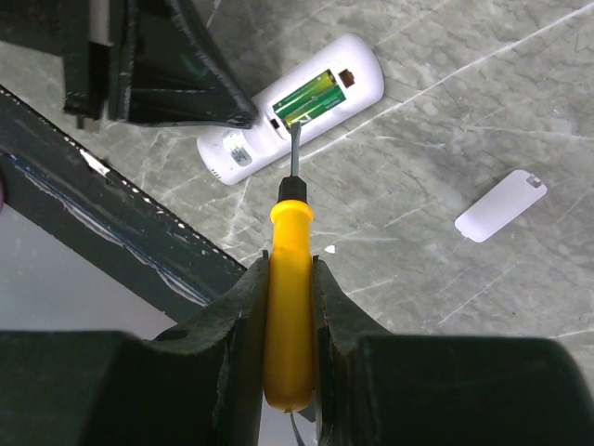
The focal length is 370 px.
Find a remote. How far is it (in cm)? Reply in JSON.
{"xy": [297, 102], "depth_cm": 23.7}
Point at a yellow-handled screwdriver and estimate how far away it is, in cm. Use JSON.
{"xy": [289, 307], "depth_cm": 11.4}
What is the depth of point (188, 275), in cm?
36.1
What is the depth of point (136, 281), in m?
0.379
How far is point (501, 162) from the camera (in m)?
0.244
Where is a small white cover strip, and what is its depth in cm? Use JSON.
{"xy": [499, 205], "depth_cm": 25.2}
